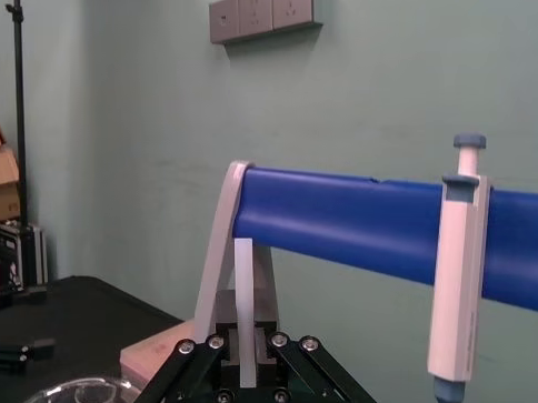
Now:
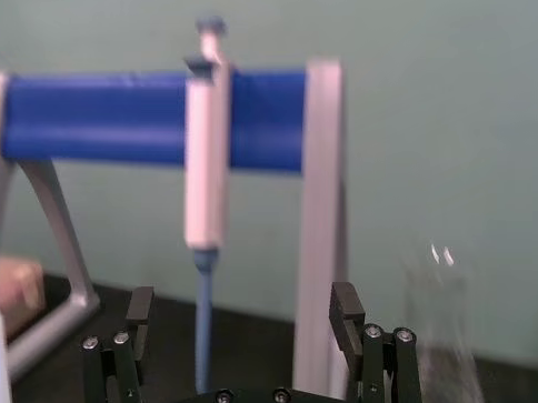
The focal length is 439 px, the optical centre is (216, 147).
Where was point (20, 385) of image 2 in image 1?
out of view
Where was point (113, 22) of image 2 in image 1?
[322, 111]
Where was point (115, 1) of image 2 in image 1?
[326, 92]
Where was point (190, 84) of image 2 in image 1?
[446, 202]
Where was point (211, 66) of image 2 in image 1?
[472, 185]
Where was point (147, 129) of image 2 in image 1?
[383, 235]
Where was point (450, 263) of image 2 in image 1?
out of view
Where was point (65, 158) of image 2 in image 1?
[292, 249]
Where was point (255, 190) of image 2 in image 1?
hidden
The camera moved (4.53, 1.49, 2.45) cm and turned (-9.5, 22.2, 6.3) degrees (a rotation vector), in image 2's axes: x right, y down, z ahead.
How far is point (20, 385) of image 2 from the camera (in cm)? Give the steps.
Match in image 1: out of view, so can't triangulate
Depth by eye ≈ 39.1 cm
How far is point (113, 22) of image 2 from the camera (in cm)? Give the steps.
Match in image 1: (322, 111)
Lens distortion: small
Without the rotation = (322, 111) rotated by (9.5, -22.2, -6.3) degrees = (141, 34)
Disparity in x = 141 - 113 = 28 px
Pixels from centre = 141 - 216 = -75 px
Depth = (focal length * move right - pixels from centre * move ahead) / disparity = (439 * 4.53 - (-75) * 2.45) / 28 = (1988.67 - (-183.75)) / 28 = 2172.42 / 28 = 77.6 cm
